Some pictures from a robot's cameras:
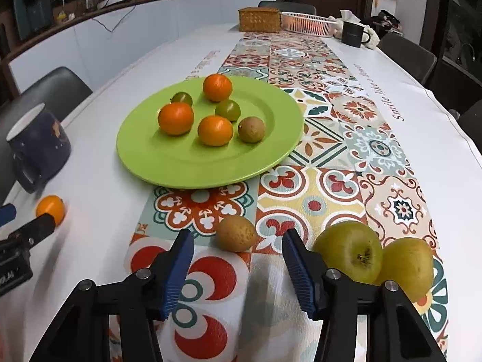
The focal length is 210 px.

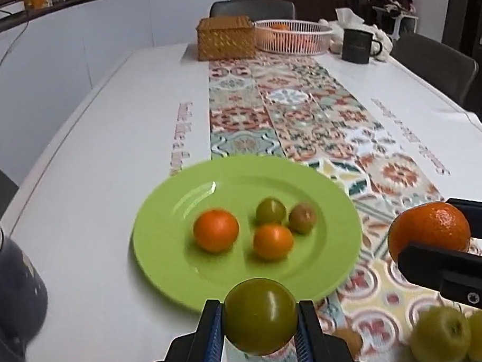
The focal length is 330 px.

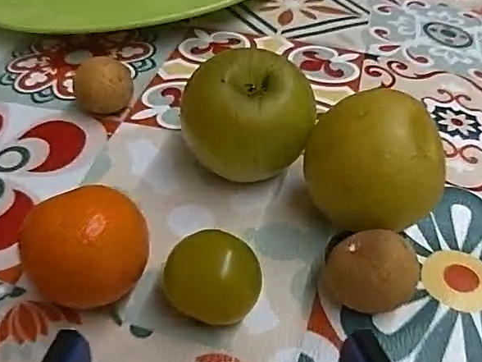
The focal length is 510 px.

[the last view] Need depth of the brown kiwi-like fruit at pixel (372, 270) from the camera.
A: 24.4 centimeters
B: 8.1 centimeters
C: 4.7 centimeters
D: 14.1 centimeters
D

